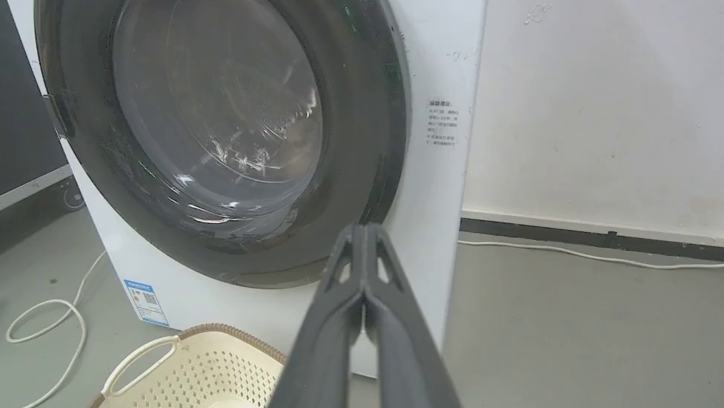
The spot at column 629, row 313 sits 76 cm from the camera.
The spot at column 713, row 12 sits 68 cm from the camera.
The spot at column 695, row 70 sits 73 cm from the camera.
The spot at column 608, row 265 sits 89 cm from the camera.
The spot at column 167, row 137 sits 53 cm from the camera.
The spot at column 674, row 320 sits 73 cm from the camera.
